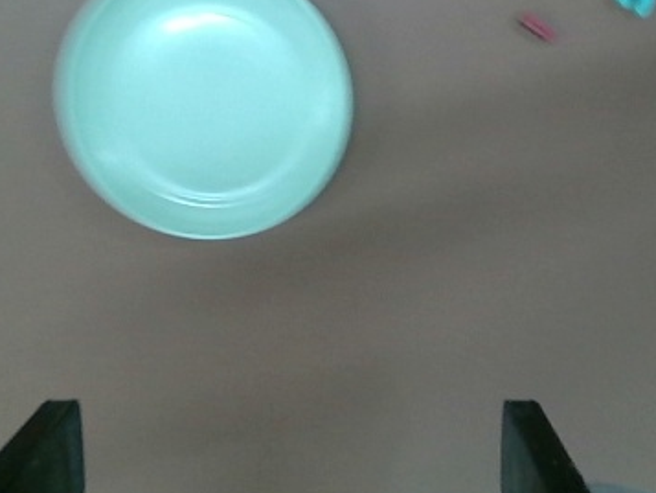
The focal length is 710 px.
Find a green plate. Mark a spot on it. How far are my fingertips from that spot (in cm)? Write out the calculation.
Where the fingertips would meet: pixel (293, 415), depth ~ 16.4 cm
Green plate: pixel (204, 87), depth ~ 51.1 cm
Ahead = object depth - fingertip depth = 51.1 - 16.4 = 34.7 cm
Right of the fingertips ~ -8.5 cm
Down from the fingertips ~ -10.4 cm
Distance = sqrt(ahead**2 + right**2 + down**2) = sqrt(34.7**2 + (-8.5)**2 + (-10.4)**2) = 37.2 cm
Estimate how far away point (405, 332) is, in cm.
56.2
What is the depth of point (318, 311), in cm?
55.5
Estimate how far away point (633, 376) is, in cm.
57.8
